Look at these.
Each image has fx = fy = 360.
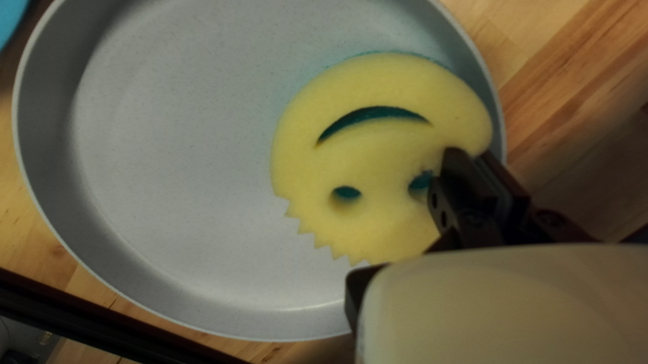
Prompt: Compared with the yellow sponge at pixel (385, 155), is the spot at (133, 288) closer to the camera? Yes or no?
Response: No.

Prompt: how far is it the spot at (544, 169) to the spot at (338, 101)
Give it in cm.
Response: About 14.9 cm.

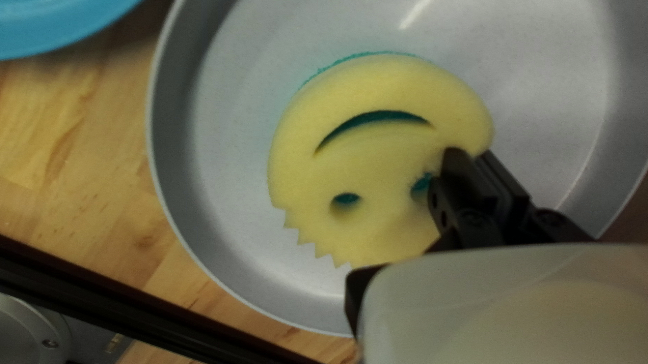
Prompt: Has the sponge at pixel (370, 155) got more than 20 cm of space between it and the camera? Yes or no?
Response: No.

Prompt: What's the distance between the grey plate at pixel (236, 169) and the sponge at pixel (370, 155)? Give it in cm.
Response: About 8.0 cm.

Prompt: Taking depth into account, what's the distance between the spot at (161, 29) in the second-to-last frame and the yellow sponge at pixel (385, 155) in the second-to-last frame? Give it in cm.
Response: About 11.7 cm.

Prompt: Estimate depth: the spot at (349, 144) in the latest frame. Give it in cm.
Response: About 14.4 cm.

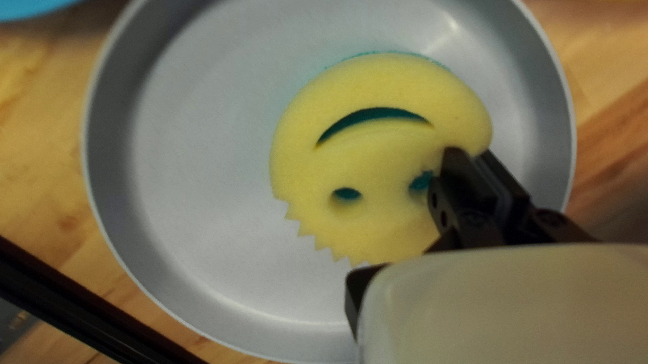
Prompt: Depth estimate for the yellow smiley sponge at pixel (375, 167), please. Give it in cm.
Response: About 15.2 cm.

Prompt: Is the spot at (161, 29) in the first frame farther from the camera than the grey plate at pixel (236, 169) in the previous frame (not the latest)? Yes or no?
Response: No.

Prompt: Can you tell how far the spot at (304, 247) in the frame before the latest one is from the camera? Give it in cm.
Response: About 22.5 cm.

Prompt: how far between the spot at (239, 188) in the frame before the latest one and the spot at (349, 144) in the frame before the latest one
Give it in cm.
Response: About 8.2 cm.

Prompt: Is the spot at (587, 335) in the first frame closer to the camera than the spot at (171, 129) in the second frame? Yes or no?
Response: Yes.

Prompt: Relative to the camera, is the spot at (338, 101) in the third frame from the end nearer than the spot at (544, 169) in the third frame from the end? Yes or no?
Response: Yes.

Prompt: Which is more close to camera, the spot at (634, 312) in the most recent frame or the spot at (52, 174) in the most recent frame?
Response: The spot at (634, 312) in the most recent frame.

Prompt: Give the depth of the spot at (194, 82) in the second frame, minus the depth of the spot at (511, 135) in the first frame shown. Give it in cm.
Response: -3.7 cm.

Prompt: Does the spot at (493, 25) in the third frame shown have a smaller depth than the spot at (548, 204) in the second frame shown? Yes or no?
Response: Yes.

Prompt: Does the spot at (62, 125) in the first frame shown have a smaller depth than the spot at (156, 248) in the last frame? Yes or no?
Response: Yes.

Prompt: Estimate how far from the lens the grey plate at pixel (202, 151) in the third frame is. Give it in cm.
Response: About 19.6 cm.

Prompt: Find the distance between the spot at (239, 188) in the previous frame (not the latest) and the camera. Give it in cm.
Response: About 19.9 cm.

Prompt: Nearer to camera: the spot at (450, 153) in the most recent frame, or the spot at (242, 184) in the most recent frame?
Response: The spot at (450, 153) in the most recent frame.

